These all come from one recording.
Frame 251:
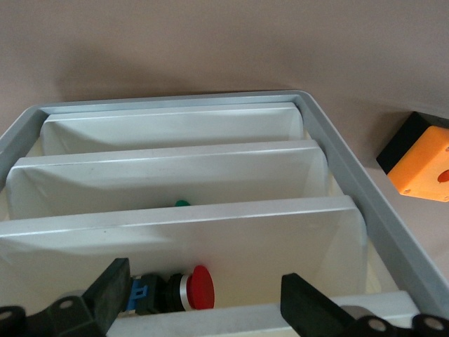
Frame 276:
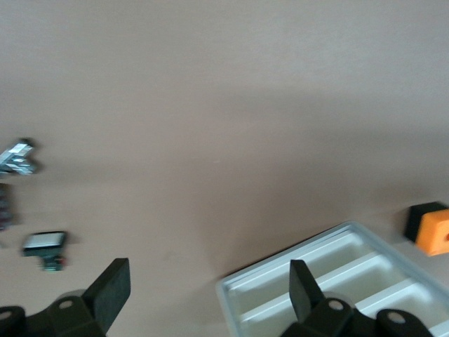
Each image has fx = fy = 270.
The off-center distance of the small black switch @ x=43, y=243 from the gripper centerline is 24.8 cm left.
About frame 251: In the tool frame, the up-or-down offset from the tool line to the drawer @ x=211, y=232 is 1.9 cm up.
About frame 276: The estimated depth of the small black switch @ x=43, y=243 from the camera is 37.8 cm.
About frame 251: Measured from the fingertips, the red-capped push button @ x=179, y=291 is 5.9 cm away.
